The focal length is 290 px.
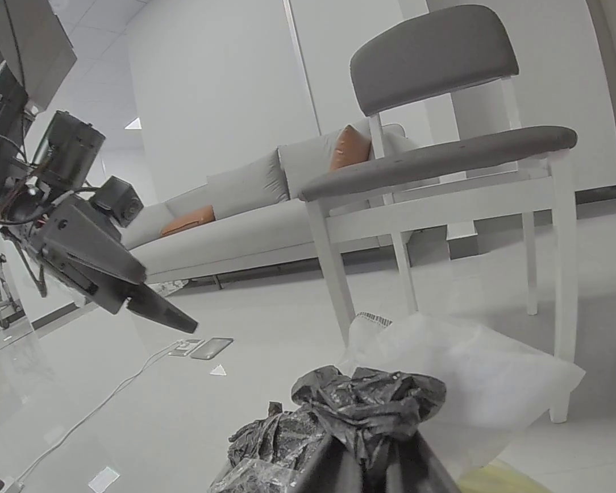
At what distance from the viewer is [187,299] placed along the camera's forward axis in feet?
6.36

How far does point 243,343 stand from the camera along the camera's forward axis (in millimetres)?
1037

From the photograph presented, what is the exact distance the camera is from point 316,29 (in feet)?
6.12

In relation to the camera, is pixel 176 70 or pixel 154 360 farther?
pixel 176 70

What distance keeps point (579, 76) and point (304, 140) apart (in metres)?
1.89

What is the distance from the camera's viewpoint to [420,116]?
1674mm

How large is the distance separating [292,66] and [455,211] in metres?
2.14

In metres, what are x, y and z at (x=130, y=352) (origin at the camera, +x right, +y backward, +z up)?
(-0.829, -1.239, -0.465)

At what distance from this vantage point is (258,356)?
0.91 meters

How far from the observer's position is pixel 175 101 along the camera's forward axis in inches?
99.90

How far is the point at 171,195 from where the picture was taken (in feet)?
9.38

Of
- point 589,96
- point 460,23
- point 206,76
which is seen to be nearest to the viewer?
point 460,23

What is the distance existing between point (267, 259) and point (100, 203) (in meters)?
1.40

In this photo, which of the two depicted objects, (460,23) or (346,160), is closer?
(460,23)

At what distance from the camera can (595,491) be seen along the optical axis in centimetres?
18.6

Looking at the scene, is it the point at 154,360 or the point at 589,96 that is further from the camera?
the point at 589,96

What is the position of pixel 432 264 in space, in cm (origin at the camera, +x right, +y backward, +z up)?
(55.8, -124.4, -7.8)

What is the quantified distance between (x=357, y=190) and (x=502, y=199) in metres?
0.18

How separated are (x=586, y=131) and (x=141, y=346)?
2817 mm

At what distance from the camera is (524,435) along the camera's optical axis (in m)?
0.34

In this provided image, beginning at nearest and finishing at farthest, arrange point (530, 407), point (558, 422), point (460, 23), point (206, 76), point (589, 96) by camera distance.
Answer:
point (530, 407) < point (558, 422) < point (460, 23) < point (589, 96) < point (206, 76)

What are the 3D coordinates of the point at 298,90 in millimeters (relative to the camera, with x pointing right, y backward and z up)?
(-105, -2050, 1141)

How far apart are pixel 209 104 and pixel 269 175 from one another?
99.1cm
